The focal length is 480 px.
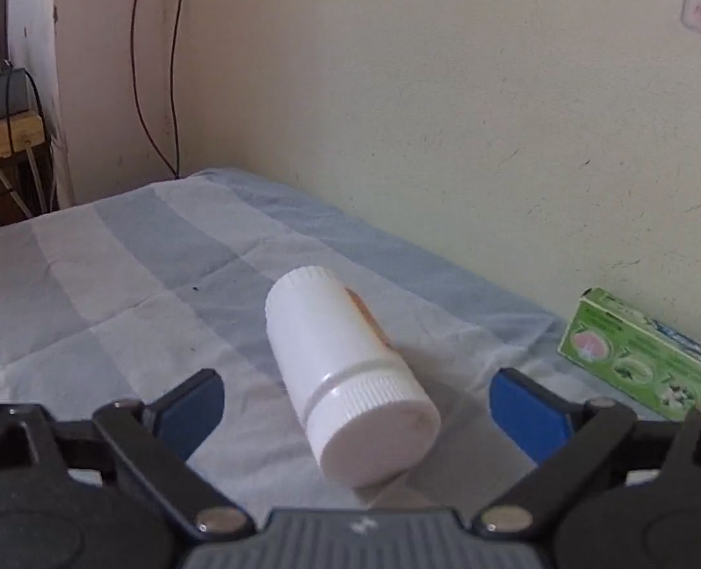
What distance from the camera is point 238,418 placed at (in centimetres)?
20.4

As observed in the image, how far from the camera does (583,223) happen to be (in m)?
0.279

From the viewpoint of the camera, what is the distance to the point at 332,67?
14.55 inches

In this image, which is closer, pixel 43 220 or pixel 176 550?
pixel 176 550

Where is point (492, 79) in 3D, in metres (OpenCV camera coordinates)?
(0.092, -0.133, 0.284)

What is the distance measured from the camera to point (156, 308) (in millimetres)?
264

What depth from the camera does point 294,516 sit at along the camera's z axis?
0.190 ft

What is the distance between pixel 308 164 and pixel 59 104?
33.6cm

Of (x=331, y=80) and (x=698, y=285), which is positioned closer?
(x=698, y=285)

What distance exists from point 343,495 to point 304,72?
34.6cm

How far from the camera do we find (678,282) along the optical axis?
0.245 metres

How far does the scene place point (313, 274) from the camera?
0.228 meters

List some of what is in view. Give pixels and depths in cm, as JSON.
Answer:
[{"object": "white bottle", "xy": [352, 378], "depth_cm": 16.7}, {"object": "green box", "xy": [670, 365], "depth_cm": 21.2}]

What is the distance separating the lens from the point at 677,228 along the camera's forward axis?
0.774 ft

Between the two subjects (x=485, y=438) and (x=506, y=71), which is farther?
(x=506, y=71)

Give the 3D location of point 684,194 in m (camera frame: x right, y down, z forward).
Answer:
(0.192, -0.050, 0.226)

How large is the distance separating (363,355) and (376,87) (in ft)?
0.811

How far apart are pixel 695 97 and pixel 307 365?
24.4cm
